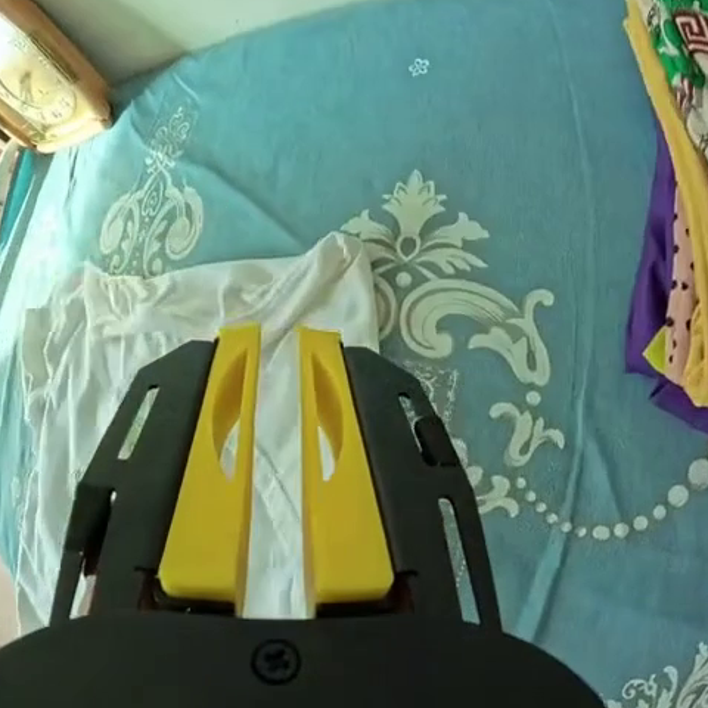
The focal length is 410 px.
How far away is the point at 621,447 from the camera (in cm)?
26.7

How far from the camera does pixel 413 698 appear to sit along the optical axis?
0.043 metres

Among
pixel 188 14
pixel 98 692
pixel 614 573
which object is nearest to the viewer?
pixel 98 692

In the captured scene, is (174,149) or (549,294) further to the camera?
(174,149)

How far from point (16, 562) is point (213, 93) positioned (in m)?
0.866

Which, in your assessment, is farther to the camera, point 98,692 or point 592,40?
point 592,40

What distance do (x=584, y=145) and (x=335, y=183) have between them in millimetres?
241

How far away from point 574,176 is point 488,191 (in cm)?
7.6

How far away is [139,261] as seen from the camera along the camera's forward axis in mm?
508

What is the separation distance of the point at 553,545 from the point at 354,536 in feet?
0.898

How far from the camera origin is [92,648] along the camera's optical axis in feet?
0.128

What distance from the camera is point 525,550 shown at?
0.278 metres

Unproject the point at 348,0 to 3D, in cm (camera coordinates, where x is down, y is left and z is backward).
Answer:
(-48.2, -1.6, -44.3)

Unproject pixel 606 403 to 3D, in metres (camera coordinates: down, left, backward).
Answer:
(0.036, -0.188, -0.278)

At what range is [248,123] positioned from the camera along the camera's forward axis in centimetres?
46.8

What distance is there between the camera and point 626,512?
25.5 cm

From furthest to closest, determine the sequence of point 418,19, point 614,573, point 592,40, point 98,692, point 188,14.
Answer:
point 188,14, point 418,19, point 592,40, point 614,573, point 98,692

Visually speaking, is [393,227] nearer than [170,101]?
Yes

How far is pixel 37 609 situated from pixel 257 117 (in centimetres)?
82.1

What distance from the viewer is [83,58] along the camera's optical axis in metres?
0.518

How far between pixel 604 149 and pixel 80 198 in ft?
2.660

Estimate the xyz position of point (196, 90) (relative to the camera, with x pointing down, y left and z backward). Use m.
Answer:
(-0.416, 0.231, -0.531)

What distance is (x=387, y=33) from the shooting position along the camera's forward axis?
401 mm
